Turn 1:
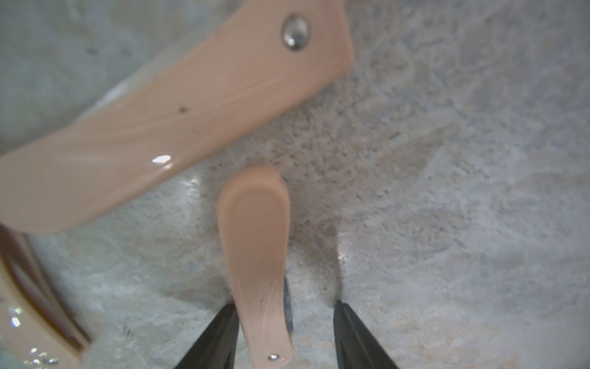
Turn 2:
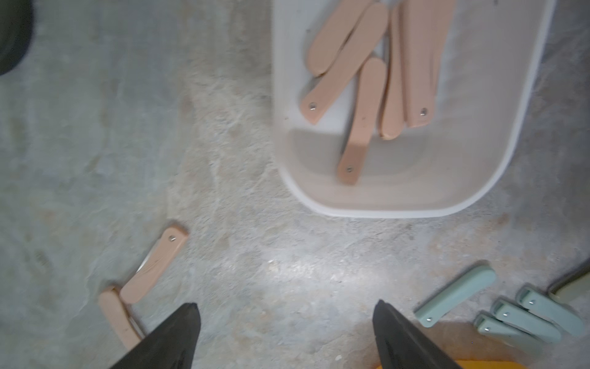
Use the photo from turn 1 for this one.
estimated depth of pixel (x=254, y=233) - 6.6 cm.
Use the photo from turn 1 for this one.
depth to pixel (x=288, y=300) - 9.3 cm.
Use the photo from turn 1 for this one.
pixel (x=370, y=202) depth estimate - 7.2 cm.
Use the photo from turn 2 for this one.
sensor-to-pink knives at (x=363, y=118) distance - 17.8 cm.
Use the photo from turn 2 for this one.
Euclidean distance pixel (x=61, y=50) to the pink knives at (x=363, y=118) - 25.5 cm.
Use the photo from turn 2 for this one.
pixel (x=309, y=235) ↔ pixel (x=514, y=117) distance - 17.3 cm.
